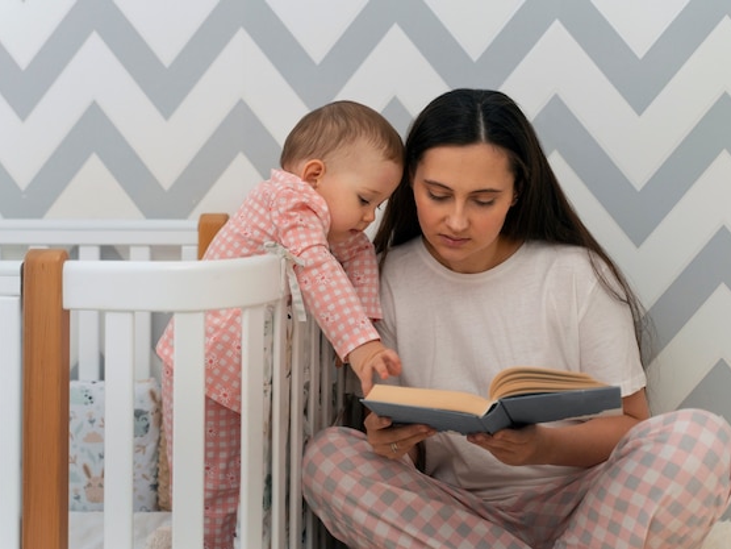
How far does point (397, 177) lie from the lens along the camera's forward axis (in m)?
1.28

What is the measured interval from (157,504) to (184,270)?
2.63ft

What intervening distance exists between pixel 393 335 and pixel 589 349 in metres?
0.30

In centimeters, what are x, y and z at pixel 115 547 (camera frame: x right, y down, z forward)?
(-26, 28, 94)

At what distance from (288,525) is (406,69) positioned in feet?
2.61

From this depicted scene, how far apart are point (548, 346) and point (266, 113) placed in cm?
66

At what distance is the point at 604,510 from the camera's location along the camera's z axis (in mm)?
1099

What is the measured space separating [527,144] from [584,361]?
33 cm

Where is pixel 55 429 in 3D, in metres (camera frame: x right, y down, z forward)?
(-0.32, 0.16, 0.96)

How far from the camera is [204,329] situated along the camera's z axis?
37.0 inches

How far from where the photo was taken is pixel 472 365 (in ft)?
4.51

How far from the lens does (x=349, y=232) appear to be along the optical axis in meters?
1.27

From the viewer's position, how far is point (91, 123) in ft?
5.44

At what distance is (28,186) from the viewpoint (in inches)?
66.0

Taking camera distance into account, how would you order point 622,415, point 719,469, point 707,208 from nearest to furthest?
point 719,469
point 622,415
point 707,208

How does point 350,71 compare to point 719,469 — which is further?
point 350,71

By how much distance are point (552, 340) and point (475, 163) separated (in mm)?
298

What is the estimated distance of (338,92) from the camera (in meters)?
1.62

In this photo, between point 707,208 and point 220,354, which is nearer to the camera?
point 220,354

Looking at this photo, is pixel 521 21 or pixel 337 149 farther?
pixel 521 21

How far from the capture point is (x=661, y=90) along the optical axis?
5.12 ft

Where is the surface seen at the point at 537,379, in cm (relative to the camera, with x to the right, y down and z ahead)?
(17, 11, 93)

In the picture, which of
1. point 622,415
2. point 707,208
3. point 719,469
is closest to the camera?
point 719,469
